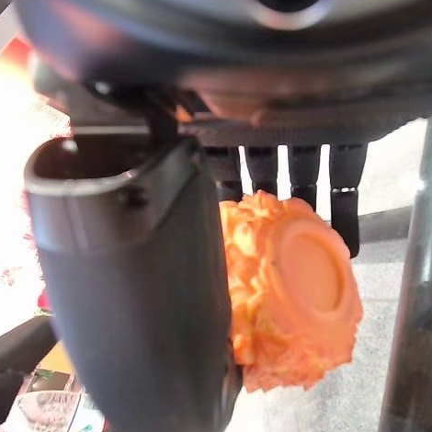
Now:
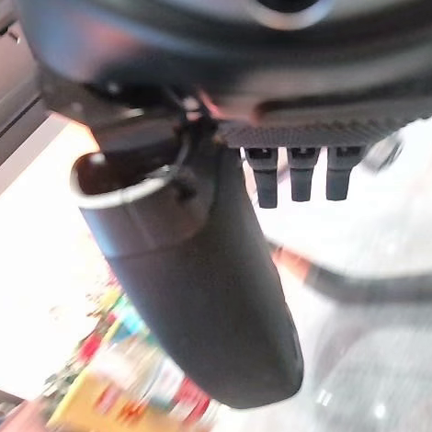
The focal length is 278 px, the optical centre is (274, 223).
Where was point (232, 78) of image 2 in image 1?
on the gripper
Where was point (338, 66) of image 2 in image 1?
on the gripper
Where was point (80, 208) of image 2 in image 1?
moved
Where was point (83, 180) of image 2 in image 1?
on the gripper
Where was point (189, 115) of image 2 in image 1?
moved
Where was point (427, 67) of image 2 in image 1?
on the gripper
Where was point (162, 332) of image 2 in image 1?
on the gripper
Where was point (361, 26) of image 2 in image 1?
on the gripper
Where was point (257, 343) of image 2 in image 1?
on the gripper
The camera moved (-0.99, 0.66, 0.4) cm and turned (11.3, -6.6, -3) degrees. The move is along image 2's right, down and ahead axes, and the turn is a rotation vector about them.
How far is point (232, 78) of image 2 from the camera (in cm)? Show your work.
In image 1: it moves with the camera, so can't triangulate
Estimated depth ≈ 4.7 cm
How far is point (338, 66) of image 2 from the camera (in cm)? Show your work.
In image 1: it moves with the camera, so can't triangulate
Estimated depth ≈ 4.5 cm
